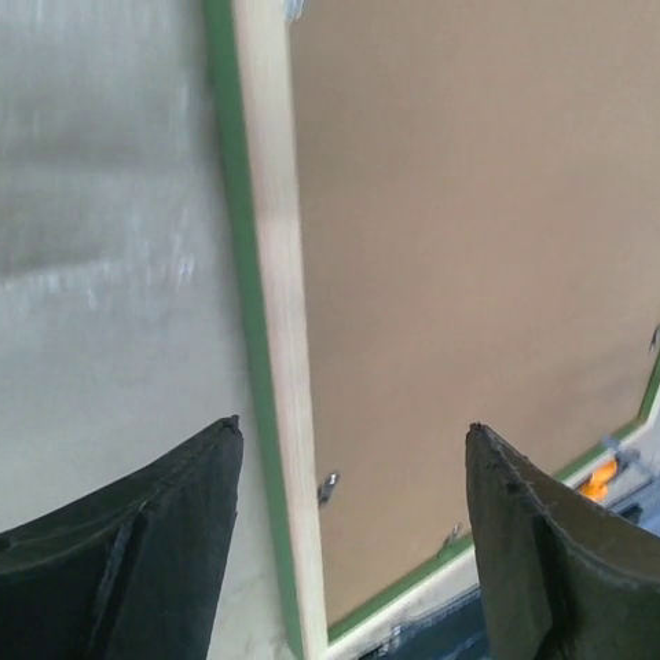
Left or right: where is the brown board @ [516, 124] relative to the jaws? right
